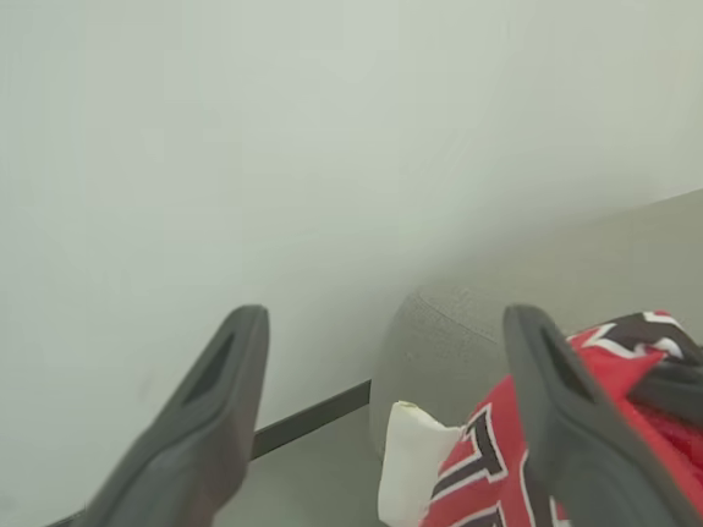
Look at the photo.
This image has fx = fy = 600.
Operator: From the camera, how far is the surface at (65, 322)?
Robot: 65.7 centimetres.
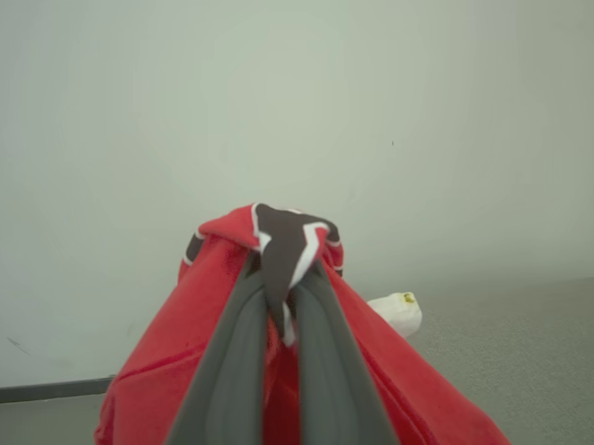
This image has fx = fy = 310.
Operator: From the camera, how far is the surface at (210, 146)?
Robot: 55.1 centimetres.
